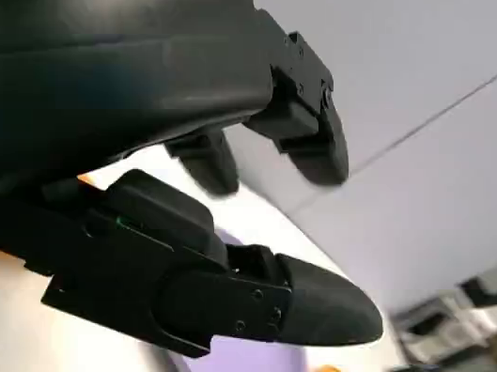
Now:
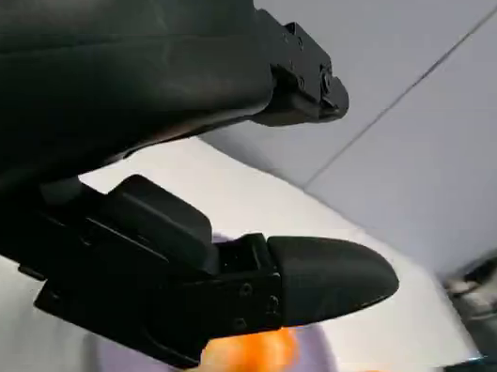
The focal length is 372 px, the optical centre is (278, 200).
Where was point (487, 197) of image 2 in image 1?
[432, 250]
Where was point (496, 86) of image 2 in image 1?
[451, 164]
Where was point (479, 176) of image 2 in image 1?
[429, 231]
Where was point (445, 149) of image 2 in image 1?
[407, 205]
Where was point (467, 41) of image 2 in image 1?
[435, 126]
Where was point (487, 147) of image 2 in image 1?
[438, 210]
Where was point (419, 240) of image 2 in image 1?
[374, 277]
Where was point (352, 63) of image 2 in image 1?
[348, 124]
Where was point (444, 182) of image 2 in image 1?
[402, 232]
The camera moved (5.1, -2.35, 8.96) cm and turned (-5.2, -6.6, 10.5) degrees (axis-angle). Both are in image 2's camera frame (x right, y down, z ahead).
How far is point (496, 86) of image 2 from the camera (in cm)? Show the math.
In image 1: (451, 164)
Lens distortion: small
Corrected for the turn = (451, 164) rotated by (5.2, 6.6, -10.5) degrees = (496, 88)
Disparity in y = 88 − 86 = 2 px, too small to triangulate
Estimated depth ≈ 44.0 cm
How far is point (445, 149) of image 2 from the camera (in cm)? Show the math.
In image 1: (407, 205)
Lens distortion: small
Corrected for the turn = (407, 205) rotated by (5.2, 6.6, -10.5) degrees = (453, 142)
Disparity in x = 453 − 445 = 8 px, too small to triangulate
Estimated depth ≈ 49.3 cm
